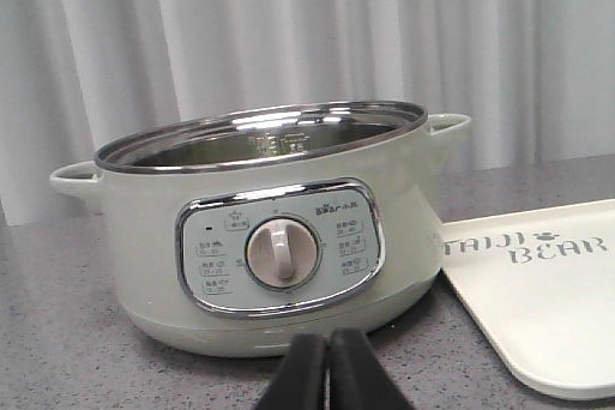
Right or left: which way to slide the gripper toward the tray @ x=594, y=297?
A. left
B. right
B

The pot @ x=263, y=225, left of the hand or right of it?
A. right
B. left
B

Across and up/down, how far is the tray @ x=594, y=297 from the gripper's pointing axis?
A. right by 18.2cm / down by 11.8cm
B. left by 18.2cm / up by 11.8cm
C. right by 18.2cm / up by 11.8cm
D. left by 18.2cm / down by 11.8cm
A

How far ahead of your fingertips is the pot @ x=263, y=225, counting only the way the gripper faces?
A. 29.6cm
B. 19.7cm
B

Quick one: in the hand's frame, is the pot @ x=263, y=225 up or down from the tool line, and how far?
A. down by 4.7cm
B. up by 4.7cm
A

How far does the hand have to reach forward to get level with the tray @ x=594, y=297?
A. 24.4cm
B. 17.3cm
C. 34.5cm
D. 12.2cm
A

